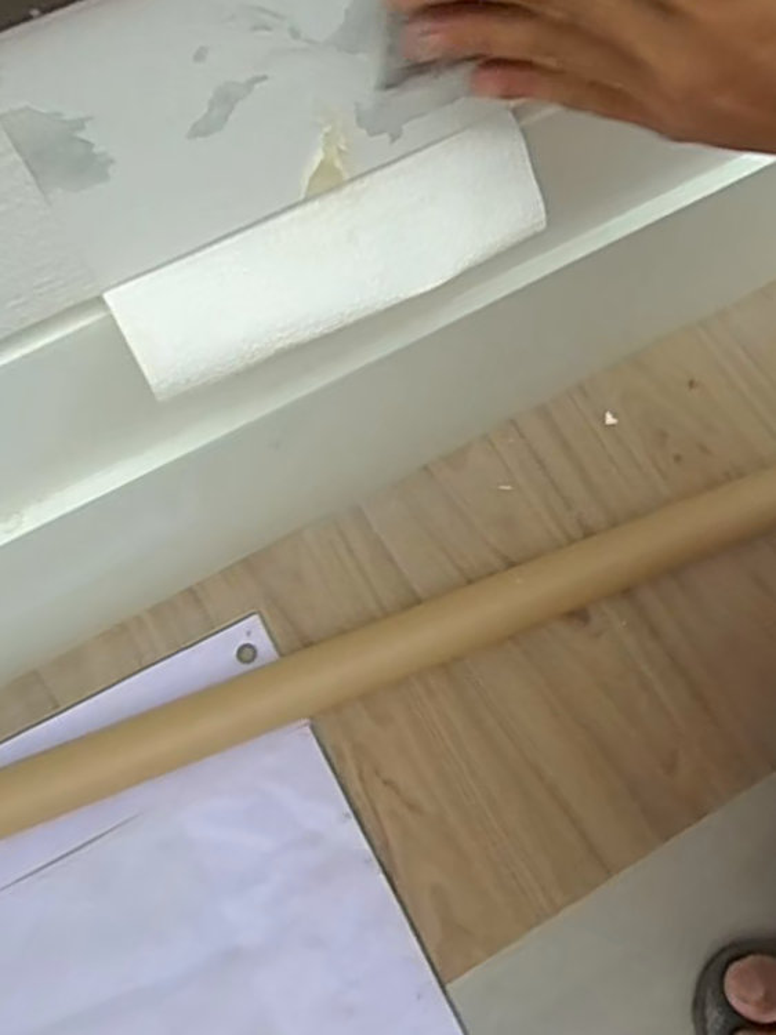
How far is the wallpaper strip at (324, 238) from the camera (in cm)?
29.8
